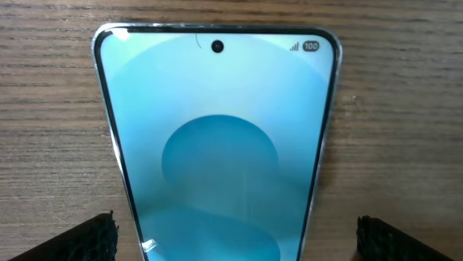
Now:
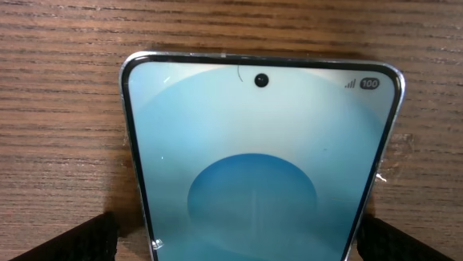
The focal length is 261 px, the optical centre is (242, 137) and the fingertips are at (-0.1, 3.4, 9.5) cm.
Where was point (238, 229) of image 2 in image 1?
[210, 187]
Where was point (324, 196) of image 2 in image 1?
[282, 152]
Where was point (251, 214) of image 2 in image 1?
[220, 172]
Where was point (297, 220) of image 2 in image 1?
[263, 177]
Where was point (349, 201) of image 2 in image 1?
[308, 158]
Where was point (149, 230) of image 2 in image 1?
[131, 200]
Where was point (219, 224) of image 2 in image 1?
[191, 184]
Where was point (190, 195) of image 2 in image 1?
[163, 157]
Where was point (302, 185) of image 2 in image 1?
[263, 143]
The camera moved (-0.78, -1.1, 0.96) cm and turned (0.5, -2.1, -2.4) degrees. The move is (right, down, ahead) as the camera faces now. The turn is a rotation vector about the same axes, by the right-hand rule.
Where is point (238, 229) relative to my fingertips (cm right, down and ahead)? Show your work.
Match in image 1: (210, 187)
Lens distortion: small
Without the rotation = (210, 187) rotated by (-0.5, 2.1, 2.4) degrees = (218, 188)
Parallax in y = 188 - 229 = -41 px
Pixels from centre = 188 - 137 = 51 px
Depth = (focal length * move down - pixels from centre * move ahead) / parallax = (261 * (-1.1) - 51 * 0.96) / (-41) = (-287.1 - 48.96) / (-41) = -336.06 / (-41) = 8.2 cm
Right of the camera = (x - centre x) * depth / focal length = (238 - 242) * 8.2 / 261 = -0.1 cm
Down from the camera = (y - centre y) * depth / focal length = (229 - 137) * 8.2 / 261 = 2.9 cm
From the fingertips = (right, down, depth) - fingertips = (-0.1, 2.9, 8.2) - (-0.1, 3.4, 9.5) = (0.0, -0.5, -1.3) cm
Between the fingers? maybe
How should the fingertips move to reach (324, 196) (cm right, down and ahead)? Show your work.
Match in image 1: (282, 152)
Lens distortion: small
Without the rotation = (282, 152) rotated by (-0.5, 2.1, 2.4) degrees = (291, 156)
Parallax in y = 156 - 196 = -40 px
Pixels from centre = 156 - 137 = 19 px
Depth = (focal length * move down - pixels from centre * move ahead) / parallax = (261 * (-1.1) - 19 * 0.96) / (-40) = (-287.1 - 18.24) / (-40) = -305.34 / (-40) = 7.6 cm
Right of the camera = (x - centre x) * depth / focal length = (324 - 242) * 7.6 / 261 = 2.4 cm
Down from the camera = (y - centre y) * depth / focal length = (196 - 137) * 7.6 / 261 = 1.7 cm
From the fingertips = (right, down, depth) - fingertips = (2.4, 1.7, 7.6) - (-0.1, 3.4, 9.5) = (2.5, -1.7, -1.9) cm
Between the fingers? no
